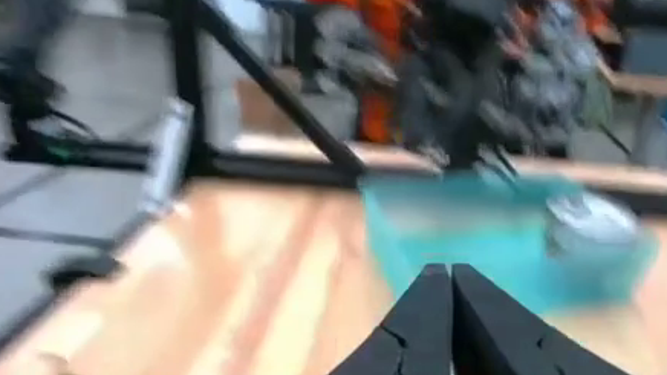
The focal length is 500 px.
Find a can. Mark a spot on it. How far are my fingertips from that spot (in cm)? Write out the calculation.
Where the fingertips would meet: at (447, 286), depth ≈ 10.9 cm
Can: at (591, 222), depth ≈ 47.3 cm
Ahead = object depth - fingertip depth = 47.3 - 10.9 = 36.4 cm
Right of the fingertips ≈ 17.3 cm
Down from the fingertips ≈ 0.1 cm
Distance = √(ahead² + right² + down²) = √(36.4² + 17.3² + 0.1²) = 40.3 cm
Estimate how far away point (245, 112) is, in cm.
324.2
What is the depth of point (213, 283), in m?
0.470
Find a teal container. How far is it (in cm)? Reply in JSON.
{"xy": [459, 219], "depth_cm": 59.0}
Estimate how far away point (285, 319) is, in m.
0.431
